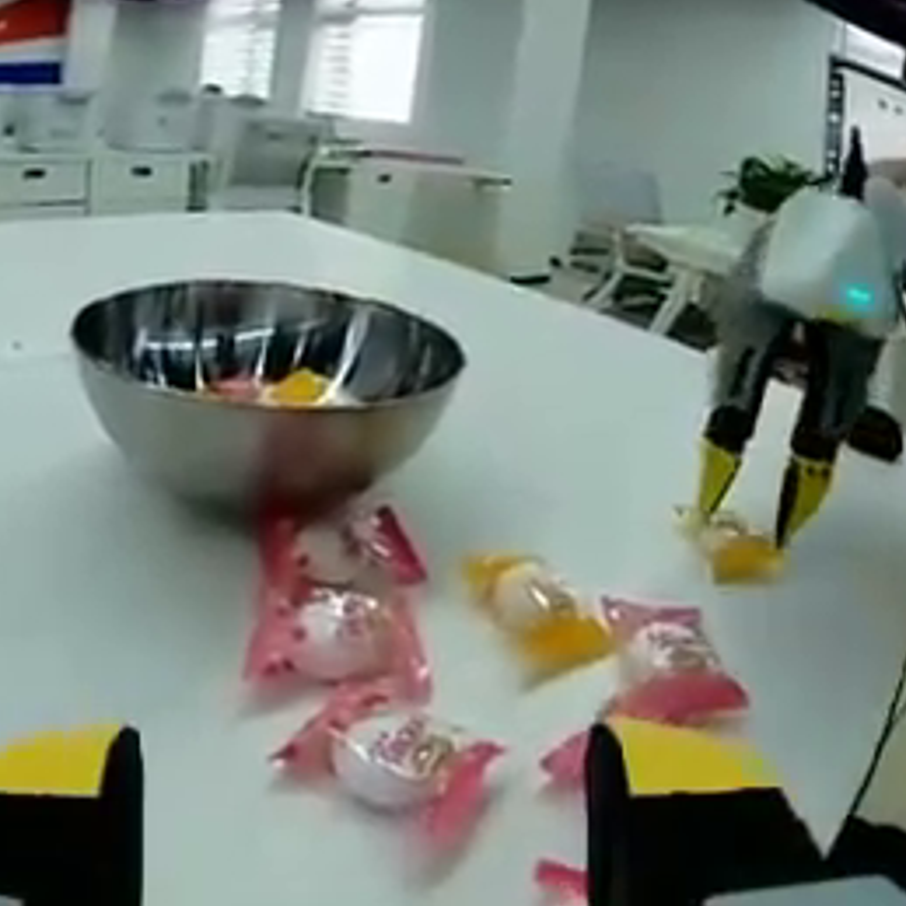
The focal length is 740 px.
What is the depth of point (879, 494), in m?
0.482
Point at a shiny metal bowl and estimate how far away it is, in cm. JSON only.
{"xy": [159, 348], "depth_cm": 41.4}
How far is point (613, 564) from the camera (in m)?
0.366
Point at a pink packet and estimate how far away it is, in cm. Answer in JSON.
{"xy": [400, 760], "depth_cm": 20.8}
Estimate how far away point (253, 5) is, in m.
5.862
